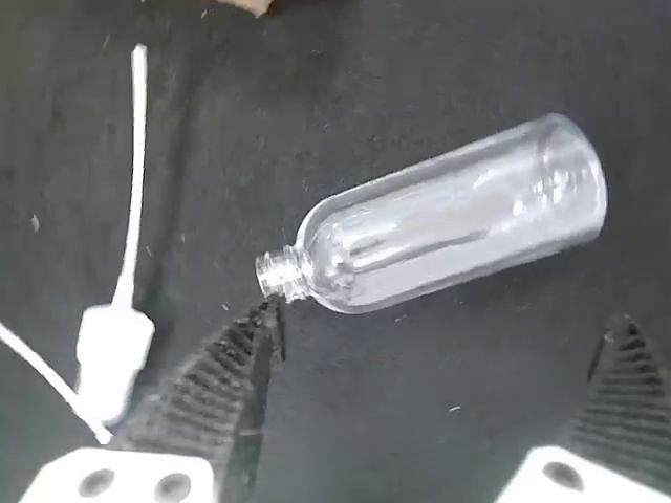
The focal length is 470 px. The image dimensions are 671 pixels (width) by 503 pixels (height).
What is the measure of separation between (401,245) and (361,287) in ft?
0.06

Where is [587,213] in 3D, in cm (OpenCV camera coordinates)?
(8.0, -1.0, 14.9)

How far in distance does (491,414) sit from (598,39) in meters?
0.15

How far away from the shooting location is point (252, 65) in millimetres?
172

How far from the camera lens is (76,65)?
0.17 metres

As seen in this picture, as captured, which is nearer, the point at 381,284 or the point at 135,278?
the point at 381,284

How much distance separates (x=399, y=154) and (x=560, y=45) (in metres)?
0.07

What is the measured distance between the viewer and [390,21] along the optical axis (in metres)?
0.17

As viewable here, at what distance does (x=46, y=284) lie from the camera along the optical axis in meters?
0.19

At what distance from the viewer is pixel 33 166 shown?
6.97 inches

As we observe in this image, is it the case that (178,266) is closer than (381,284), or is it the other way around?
(381,284)

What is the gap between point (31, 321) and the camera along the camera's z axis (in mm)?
188

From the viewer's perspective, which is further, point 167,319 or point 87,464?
point 167,319

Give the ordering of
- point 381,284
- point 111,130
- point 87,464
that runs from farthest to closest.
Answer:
1. point 111,130
2. point 381,284
3. point 87,464

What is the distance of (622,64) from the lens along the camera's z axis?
17.5cm

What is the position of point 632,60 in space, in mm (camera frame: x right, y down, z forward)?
(111, -68, 175)

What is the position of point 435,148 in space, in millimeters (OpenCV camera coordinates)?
(39, -37, 179)

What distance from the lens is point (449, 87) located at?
17.5 cm

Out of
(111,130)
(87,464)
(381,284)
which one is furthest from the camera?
(111,130)

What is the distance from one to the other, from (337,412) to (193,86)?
0.461 ft

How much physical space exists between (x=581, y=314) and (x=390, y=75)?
0.400 ft

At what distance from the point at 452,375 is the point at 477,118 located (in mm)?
103

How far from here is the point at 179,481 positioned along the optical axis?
0.07 metres
